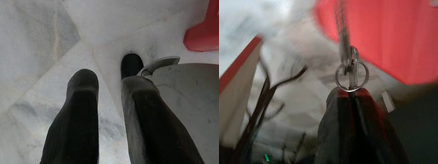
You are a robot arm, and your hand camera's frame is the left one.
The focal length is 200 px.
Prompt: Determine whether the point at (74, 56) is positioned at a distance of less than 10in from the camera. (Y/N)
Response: N

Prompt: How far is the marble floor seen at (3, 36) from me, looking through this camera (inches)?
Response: 24.7in

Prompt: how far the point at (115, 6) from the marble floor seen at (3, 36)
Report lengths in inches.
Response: 15.2in

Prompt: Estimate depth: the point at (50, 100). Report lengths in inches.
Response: 25.4in

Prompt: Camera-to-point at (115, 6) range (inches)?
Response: 23.3in

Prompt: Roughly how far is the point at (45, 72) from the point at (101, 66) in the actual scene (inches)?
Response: 7.5in

